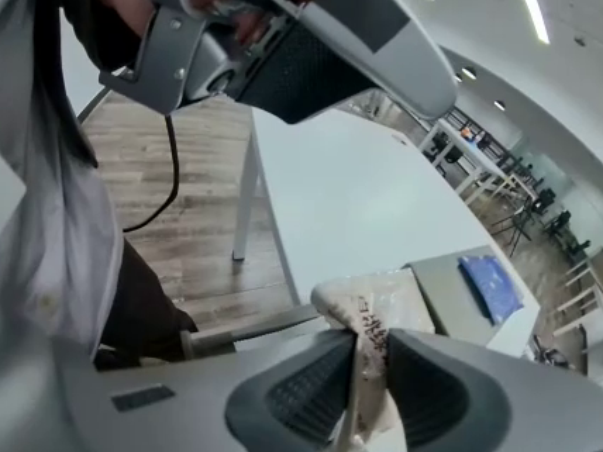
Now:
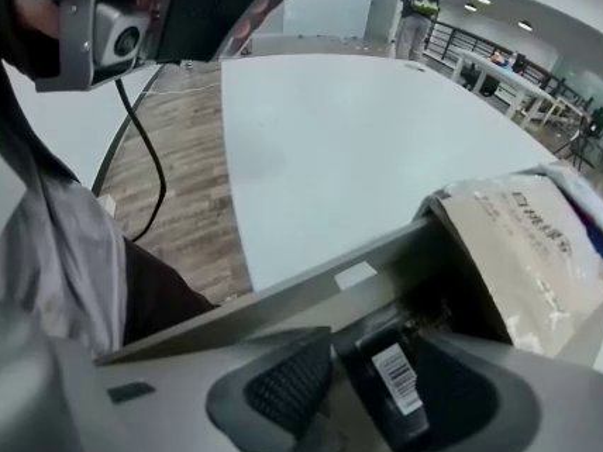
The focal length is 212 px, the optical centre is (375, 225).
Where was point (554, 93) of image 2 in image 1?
[508, 171]
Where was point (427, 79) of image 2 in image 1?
[405, 152]
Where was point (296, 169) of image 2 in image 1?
[319, 219]
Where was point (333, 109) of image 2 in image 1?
[340, 171]
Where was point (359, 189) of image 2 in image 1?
[358, 242]
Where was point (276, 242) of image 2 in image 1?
[310, 268]
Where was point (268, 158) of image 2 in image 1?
[299, 205]
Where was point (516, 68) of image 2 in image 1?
[480, 144]
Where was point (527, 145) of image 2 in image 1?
[470, 223]
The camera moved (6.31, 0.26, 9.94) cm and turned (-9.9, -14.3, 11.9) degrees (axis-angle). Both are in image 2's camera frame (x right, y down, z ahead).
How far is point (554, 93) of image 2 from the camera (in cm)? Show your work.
In image 1: (508, 171)
Lens distortion: too large to triangulate
Estimated depth: about 347.2 cm
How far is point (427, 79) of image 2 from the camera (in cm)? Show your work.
In image 1: (405, 152)
Lens distortion: too large to triangulate
Estimated depth: about 48.9 cm
